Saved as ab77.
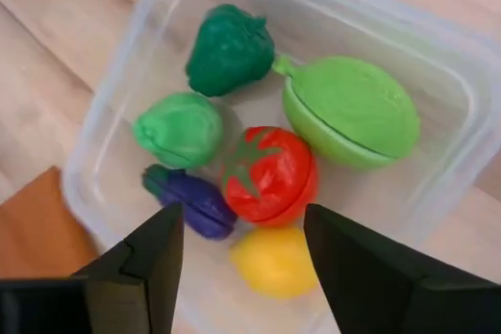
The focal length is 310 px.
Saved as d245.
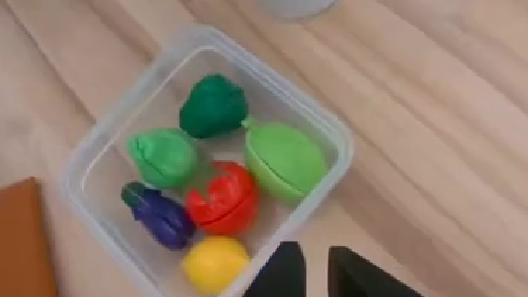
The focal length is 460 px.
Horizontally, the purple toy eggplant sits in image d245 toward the left.
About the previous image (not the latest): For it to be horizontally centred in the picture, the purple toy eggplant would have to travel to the right.
